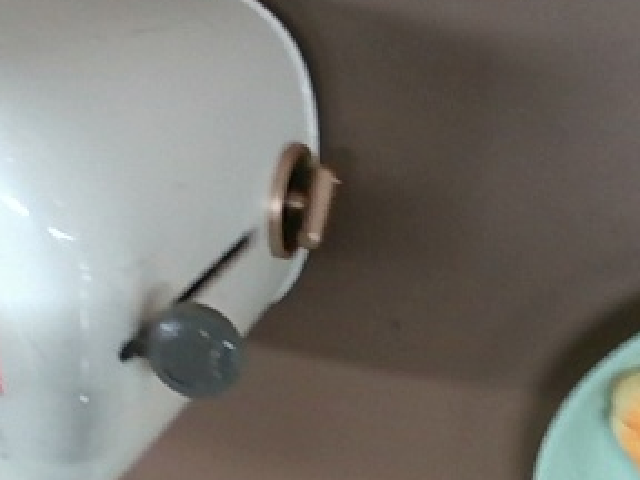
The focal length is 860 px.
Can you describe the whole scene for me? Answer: A shiny off-white object that looks like a toaster fills the left side, with a brown dial and a grey knob beside a dark slot. It rests on a plain brown surface with a shadow falling across it. In the lower right corner, part of a mint green dish holds something yellow and orange.
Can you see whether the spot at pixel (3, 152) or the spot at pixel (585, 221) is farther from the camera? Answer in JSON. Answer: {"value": "spot at pixel (585, 221)"}
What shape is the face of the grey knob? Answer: Round, like a disc
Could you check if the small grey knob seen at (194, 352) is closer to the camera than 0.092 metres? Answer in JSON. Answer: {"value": false}
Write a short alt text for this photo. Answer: A glossy off-white appliance with a brown dial and a grey knob sits on a brown surface near a mint green dish.
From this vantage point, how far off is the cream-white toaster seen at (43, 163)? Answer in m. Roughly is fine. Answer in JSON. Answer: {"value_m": 0.19}
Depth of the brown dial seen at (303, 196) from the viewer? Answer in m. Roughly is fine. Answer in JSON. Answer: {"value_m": 0.29}
